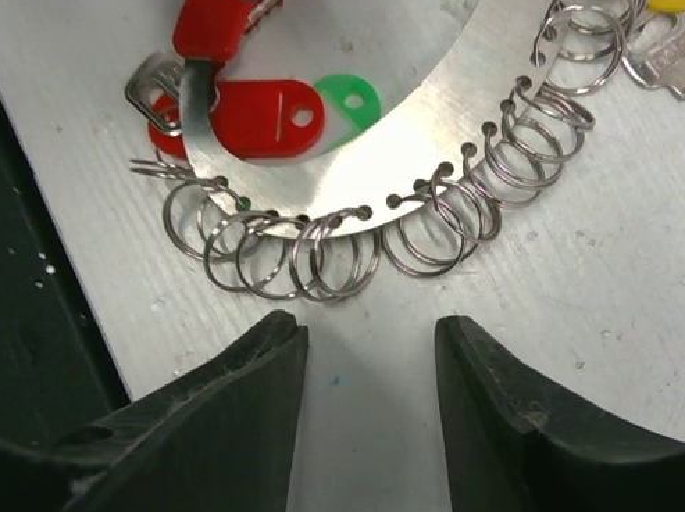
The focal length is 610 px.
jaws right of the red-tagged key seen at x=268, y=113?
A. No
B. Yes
B.
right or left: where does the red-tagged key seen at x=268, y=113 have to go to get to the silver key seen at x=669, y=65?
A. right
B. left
A.
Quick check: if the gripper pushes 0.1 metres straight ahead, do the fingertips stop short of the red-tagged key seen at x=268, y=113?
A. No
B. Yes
A.
